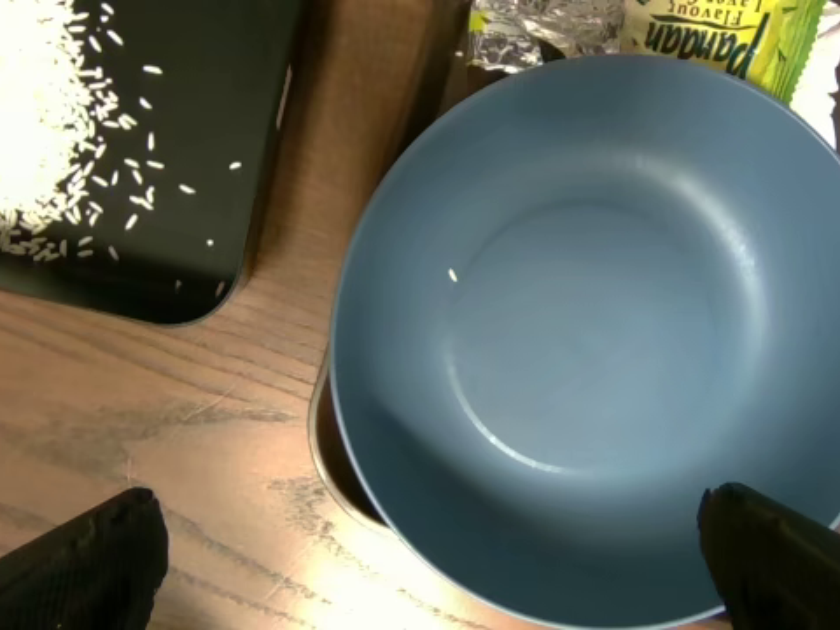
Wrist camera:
In this image, should the gripper shift left or right to widen the gap between itself and the large dark blue round dish at (618, 324)?
left
Quick check: if the gripper pushes 30 centimetres straight ahead, do the fingertips stop short of the large dark blue round dish at (618, 324)? Yes or no?
no
